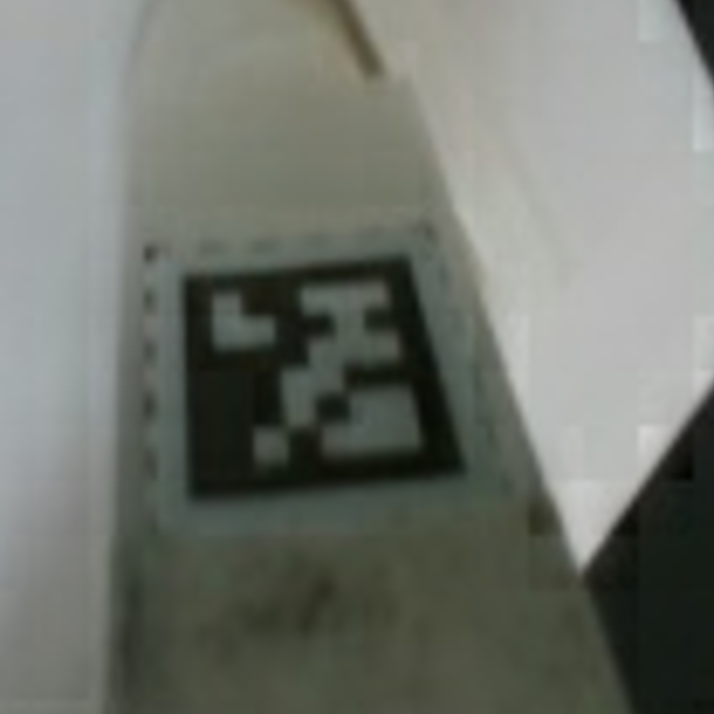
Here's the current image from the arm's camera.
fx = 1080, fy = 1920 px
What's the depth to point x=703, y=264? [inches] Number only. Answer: 5.4
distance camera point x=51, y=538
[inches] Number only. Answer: 6.2
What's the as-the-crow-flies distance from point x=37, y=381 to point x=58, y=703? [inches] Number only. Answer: 1.2
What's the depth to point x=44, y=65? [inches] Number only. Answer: 5.5
